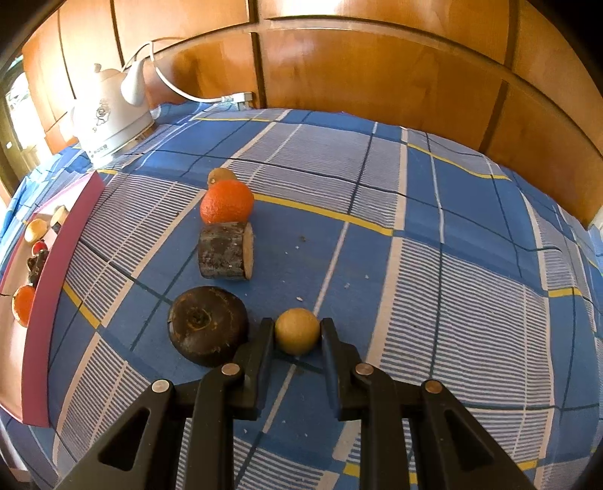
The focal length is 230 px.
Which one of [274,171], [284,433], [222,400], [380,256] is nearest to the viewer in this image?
[222,400]

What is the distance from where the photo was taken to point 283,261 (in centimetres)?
15.1

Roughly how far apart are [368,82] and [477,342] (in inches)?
13.78

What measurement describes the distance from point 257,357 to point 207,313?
0.038m

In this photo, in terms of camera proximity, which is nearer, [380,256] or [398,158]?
[380,256]

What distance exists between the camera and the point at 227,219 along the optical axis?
14.4cm

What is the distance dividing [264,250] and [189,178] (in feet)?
0.418

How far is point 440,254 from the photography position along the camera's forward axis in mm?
149

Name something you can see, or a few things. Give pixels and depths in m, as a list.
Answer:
- small tan round fruit [297,331]: 0.107 m
- small brownish fruit [222,173]: 0.174 m
- blue checked cloth [433,226]: 0.164 m
- dark cut cylinder [225,256]: 0.120 m
- dark flat round fruit [207,326]: 0.104 m

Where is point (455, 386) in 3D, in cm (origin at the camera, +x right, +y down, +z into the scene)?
(9.3, 7.2, 9.7)

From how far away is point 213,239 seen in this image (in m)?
0.121

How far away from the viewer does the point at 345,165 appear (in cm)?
21.0

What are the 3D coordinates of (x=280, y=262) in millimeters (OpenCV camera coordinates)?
(-10, 0, 151)

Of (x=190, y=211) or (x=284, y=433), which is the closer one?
(x=284, y=433)

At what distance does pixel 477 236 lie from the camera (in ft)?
0.516

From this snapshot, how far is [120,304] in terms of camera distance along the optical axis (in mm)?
131

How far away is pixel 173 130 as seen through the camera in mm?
301

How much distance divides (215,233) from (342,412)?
10.8 centimetres
